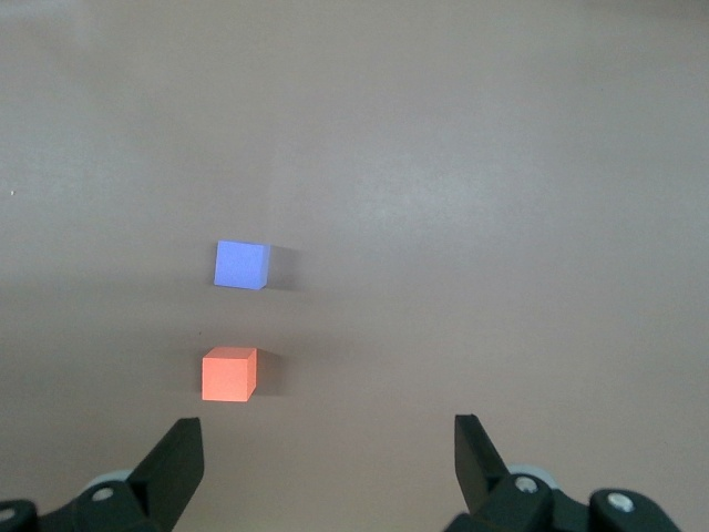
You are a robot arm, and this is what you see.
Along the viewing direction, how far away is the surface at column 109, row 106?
Approx. 60.4 centimetres

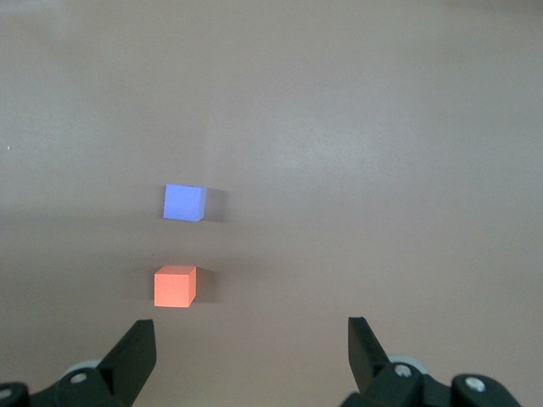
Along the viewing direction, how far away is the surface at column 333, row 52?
Approx. 60.3 centimetres

